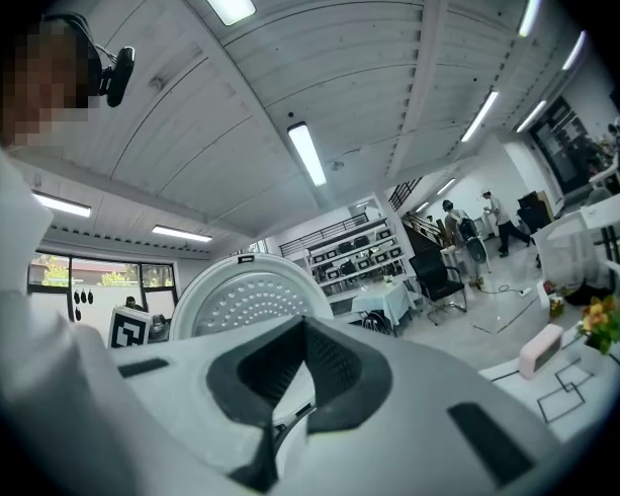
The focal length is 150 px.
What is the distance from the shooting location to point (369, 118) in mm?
1636

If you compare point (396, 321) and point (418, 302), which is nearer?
point (396, 321)

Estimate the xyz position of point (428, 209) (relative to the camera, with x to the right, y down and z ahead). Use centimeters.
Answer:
(432.1, -138.7, 468.8)

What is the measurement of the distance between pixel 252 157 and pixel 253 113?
73.5 centimetres

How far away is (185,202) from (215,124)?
1.483 m

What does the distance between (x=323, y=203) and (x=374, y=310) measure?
263.0cm

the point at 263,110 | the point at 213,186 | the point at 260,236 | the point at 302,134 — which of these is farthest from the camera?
the point at 260,236

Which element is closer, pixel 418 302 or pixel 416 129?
pixel 416 129

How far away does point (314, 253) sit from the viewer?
3.306 meters

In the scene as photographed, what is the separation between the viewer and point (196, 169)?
5.076 ft

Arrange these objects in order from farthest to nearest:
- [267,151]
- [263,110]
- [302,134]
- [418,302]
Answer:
[418,302] > [267,151] > [302,134] > [263,110]

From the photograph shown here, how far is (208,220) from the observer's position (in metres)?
2.589

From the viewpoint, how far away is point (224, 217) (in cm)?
282.3

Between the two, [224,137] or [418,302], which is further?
[418,302]

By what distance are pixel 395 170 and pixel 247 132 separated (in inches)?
118.67

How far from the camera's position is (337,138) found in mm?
1876

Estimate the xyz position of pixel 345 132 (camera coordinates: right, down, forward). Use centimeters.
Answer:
(50.6, -162.0, 179.9)

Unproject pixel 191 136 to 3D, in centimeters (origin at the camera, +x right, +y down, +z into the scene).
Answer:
(-123.6, -116.8, 111.7)

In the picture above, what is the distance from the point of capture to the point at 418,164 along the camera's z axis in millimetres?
3077

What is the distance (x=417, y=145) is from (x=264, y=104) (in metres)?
2.943

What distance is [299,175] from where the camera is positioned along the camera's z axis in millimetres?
2311

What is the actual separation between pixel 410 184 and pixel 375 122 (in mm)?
3857

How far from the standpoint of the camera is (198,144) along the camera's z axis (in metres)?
1.247
